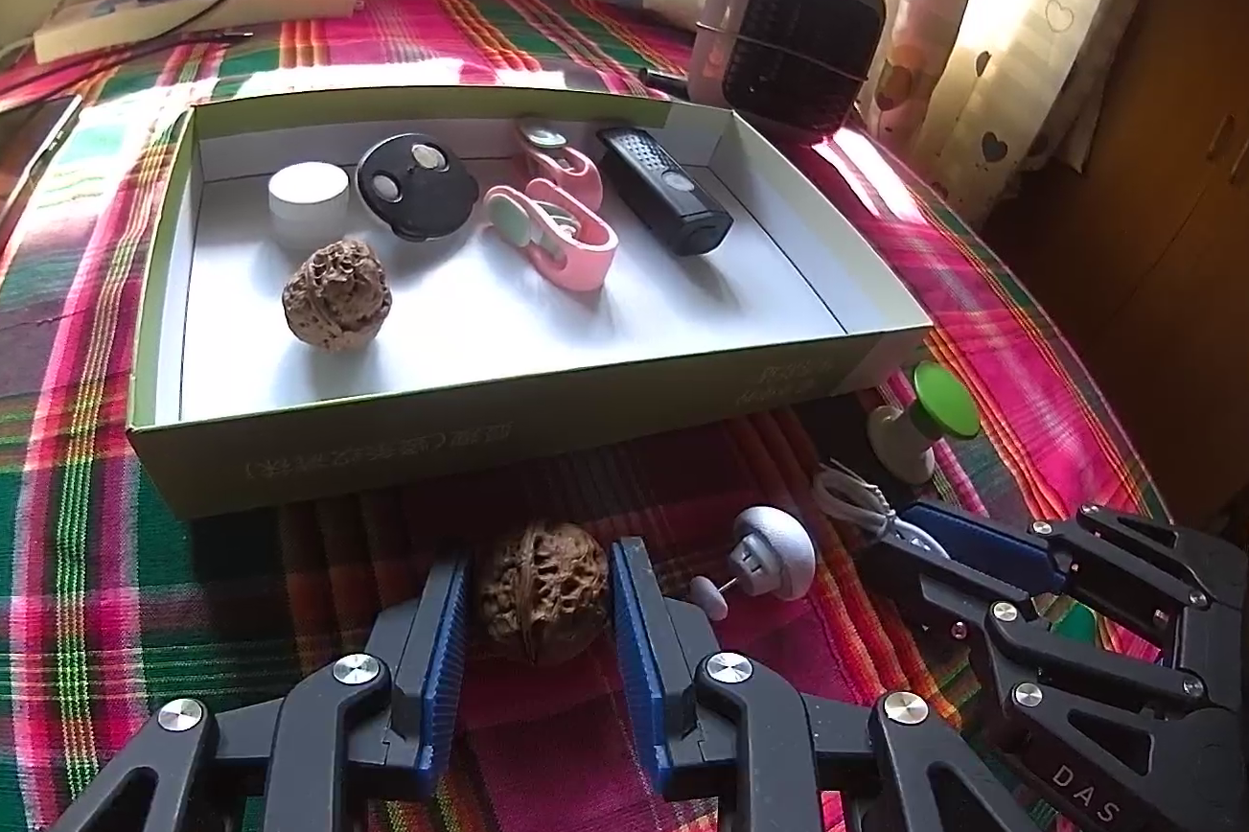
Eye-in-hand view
Measured in real life, the narrower of the brown walnut and the black round gadget is the brown walnut.
The photo shows the brown walnut, relative to the white cap at pixel (308, 200), on the right.
To place the power strip at the brown walnut, the robot would have to move it horizontally to the right in the image.
Horizontal move in the image needed to bring the white cap at pixel (308, 200) to the green cardboard box at pixel (521, 426): right.
